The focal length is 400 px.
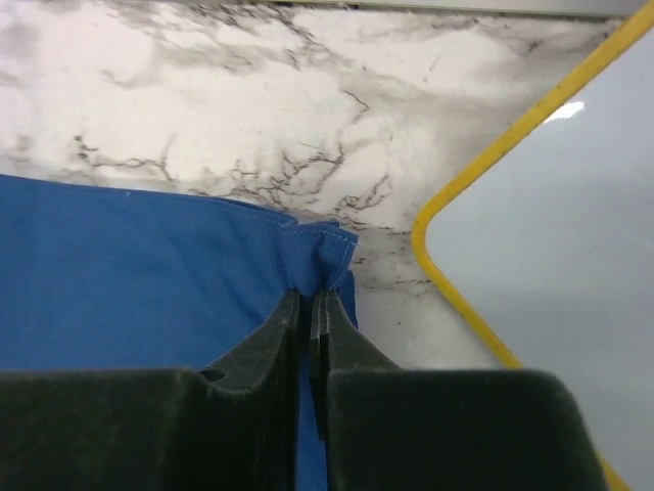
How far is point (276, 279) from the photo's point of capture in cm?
18.7

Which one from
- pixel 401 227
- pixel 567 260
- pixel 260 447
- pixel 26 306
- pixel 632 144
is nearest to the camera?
pixel 260 447

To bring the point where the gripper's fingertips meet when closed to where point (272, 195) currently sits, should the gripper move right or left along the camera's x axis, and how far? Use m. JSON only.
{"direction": "left", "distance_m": 0.021}

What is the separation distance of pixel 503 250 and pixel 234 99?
0.484 ft

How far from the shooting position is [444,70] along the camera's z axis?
0.628ft

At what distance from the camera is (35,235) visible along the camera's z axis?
8.42 inches

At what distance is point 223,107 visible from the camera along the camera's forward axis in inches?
8.11

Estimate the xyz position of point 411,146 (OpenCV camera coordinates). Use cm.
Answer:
(3.9, -4.8, 19.2)

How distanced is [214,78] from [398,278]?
0.139 metres

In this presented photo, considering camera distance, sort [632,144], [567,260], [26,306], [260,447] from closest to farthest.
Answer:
[260,447]
[632,144]
[567,260]
[26,306]

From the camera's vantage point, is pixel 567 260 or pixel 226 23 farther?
pixel 226 23

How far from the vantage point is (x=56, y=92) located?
219 millimetres

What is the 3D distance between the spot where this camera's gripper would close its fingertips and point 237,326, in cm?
6.4

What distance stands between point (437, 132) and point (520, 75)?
4.6cm

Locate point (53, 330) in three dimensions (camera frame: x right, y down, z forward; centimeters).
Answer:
(-14.6, 4.4, 21.1)

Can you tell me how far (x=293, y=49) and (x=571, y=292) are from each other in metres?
0.167

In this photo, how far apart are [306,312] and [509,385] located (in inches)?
3.80

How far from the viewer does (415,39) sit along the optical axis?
19.4 cm

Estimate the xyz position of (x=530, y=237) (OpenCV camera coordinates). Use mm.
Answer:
(72, -3, 143)

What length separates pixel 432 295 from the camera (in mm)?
189

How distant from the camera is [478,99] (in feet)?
0.619

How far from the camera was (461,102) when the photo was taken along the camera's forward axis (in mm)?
190

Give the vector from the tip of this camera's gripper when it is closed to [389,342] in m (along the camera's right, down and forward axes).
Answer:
(0.036, 0.027, 0.041)

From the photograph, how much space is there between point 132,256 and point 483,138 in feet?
0.603

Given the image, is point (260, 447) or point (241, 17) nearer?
point (260, 447)

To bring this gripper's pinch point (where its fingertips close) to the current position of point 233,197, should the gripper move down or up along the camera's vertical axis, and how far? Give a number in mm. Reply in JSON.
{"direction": "up", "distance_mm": 43}

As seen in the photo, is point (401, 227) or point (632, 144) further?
point (401, 227)
